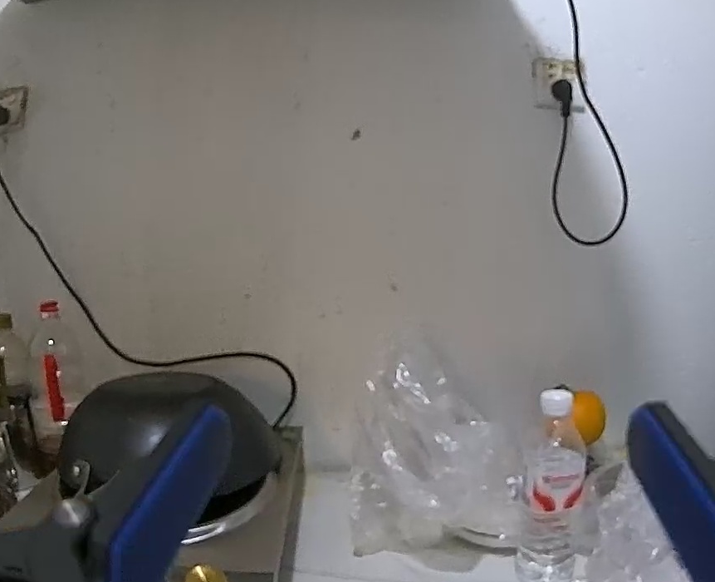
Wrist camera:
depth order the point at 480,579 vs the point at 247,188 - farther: the point at 247,188
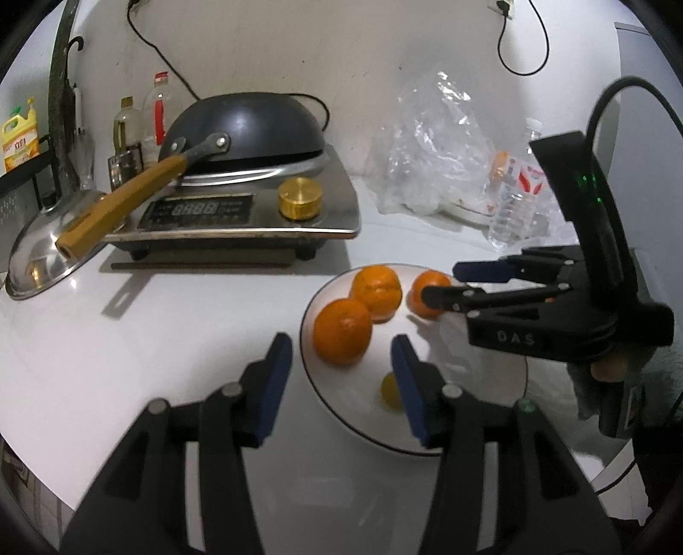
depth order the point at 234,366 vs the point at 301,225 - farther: the point at 301,225
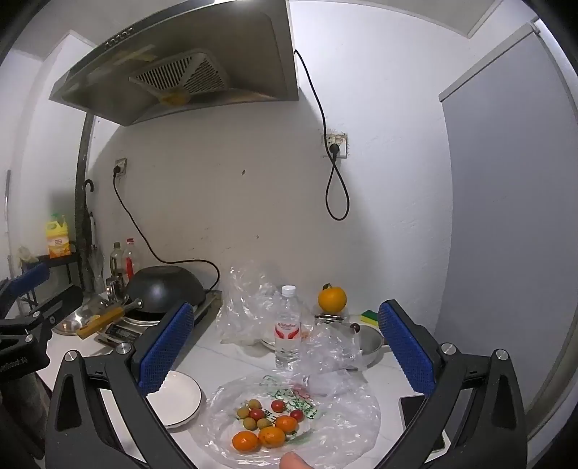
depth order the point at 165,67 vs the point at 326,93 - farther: the point at 326,93
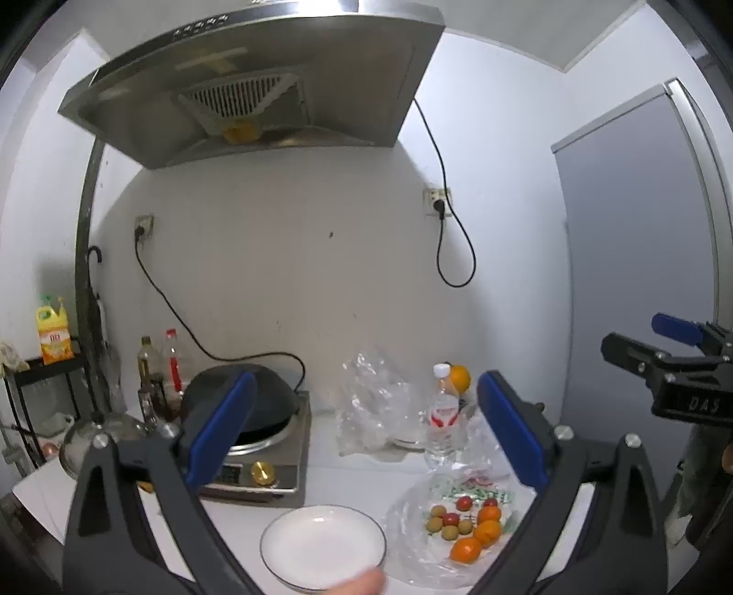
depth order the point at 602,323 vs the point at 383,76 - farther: the point at 602,323
